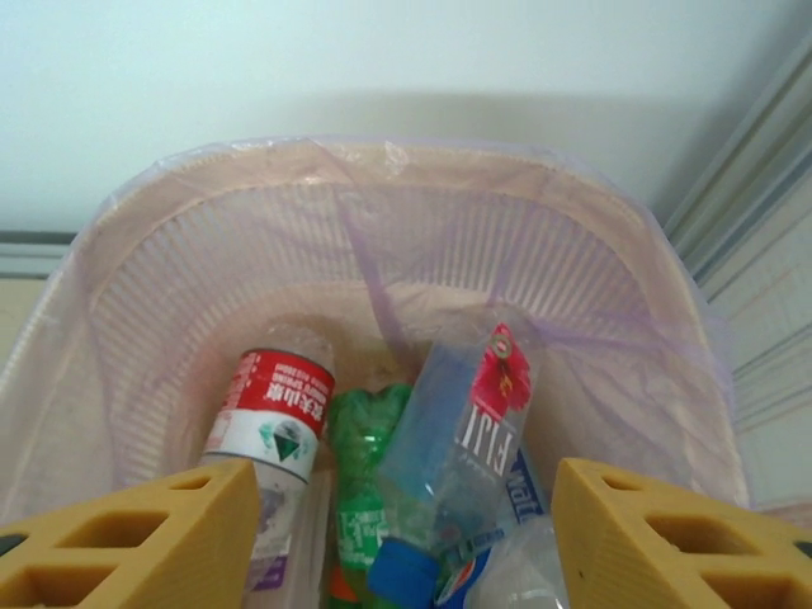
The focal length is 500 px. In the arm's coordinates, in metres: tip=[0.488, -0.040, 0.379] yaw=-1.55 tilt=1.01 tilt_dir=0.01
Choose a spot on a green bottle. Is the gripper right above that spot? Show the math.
Green bottle: pixel (362, 419)
Where the gripper would land: (402, 553)
Error right in the picture: about -0.024 m
Error up in the picture: about 0.073 m
Picture right, in the arm's axes = (cos(yaw), sin(yaw)) = (cos(-1.55), sin(-1.55)) = (0.021, -1.000)
Picture up, in the arm's axes = (-sin(yaw), cos(yaw)) = (1.000, 0.021)
Move = error right * picture right + error up * picture up = -0.024 * (0.021, -1.000) + 0.073 * (1.000, 0.021) = (0.072, 0.026) m
New position = tip + move = (0.488, -0.040) + (0.072, 0.026) = (0.560, -0.014) m
Distance to move = sqrt(0.072^2 + 0.026^2) = 0.077 m
Lined up (within 0.02 m)? 0.077 >= 0.02, so no
